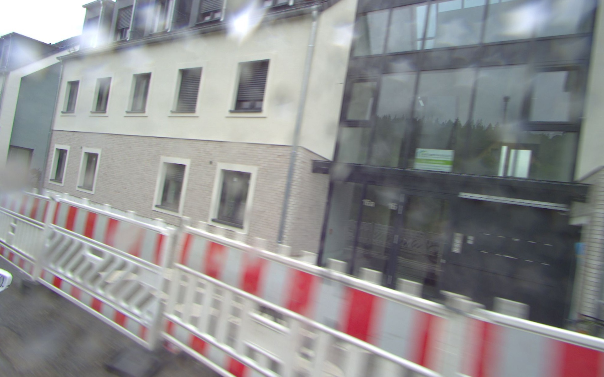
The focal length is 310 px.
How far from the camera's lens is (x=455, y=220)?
6.95 metres

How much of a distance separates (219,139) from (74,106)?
29.9 feet

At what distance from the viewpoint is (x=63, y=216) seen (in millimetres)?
3443

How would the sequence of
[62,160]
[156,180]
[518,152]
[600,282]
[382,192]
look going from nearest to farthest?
[600,282] → [518,152] → [156,180] → [382,192] → [62,160]

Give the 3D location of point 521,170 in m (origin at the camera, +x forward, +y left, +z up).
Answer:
(6.42, -4.50, 0.52)

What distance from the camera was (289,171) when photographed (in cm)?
721

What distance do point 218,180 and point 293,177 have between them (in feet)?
7.97

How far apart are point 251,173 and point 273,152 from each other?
0.79 m

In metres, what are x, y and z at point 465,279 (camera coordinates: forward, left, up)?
(6.75, -3.52, -1.72)

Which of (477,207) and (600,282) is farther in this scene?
(477,207)

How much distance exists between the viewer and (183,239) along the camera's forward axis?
29.0 ft

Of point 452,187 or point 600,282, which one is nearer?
point 600,282

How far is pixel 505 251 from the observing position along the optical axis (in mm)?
6449

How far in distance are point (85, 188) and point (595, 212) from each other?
584 inches

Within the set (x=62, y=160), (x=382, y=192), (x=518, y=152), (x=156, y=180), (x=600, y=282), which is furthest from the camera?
(x=62, y=160)

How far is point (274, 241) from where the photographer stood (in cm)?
725

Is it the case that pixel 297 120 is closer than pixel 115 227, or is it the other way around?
pixel 297 120

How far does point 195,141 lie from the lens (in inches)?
354

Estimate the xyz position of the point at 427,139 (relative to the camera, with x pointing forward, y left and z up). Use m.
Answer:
(11.50, -4.60, 2.07)

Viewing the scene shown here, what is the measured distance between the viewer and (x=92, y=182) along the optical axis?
12050 millimetres

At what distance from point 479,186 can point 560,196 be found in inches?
54.9

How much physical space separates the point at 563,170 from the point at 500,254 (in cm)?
198

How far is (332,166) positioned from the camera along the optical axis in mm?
7445
